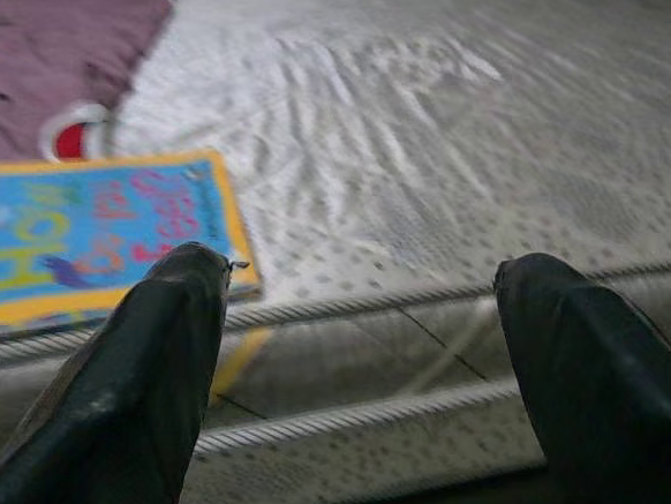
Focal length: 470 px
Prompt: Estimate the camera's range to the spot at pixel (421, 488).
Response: 38.7 cm

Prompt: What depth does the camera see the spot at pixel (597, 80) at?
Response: 61.0 cm

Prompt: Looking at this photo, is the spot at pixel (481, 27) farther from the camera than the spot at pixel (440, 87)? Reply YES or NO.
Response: YES

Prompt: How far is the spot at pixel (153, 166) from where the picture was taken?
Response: 37.8 cm

